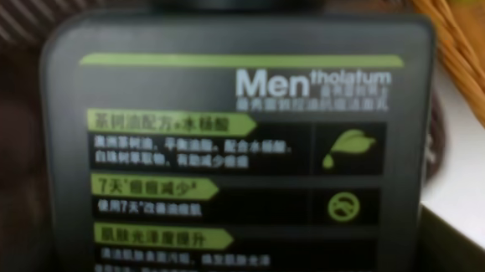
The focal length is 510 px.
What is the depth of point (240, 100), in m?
0.072
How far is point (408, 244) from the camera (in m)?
0.078
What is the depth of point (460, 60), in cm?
24.4
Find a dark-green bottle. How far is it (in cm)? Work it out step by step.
Position in the image: (238, 130)
Edges: (43, 80), (430, 80)
Span in the image = 430 - 43 = 387 px
Physical span: about 5.5 cm
Distance = focal length * physical span / span in the image = 510 * 5.5 / 387 = 7.2 cm
